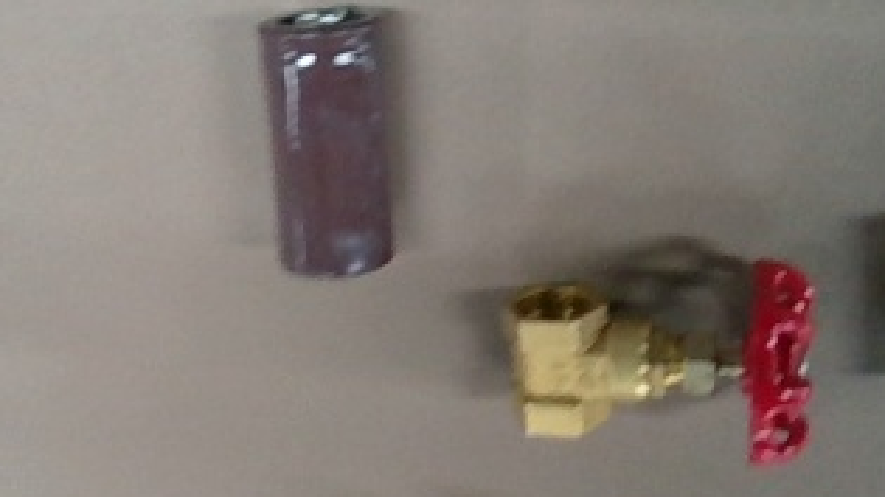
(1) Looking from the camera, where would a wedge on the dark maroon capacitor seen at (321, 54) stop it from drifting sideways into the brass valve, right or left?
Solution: right
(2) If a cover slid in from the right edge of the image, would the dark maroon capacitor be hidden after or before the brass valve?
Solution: after
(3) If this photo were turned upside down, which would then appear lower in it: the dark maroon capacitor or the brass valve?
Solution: the dark maroon capacitor
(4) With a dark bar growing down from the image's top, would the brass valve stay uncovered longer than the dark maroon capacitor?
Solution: yes
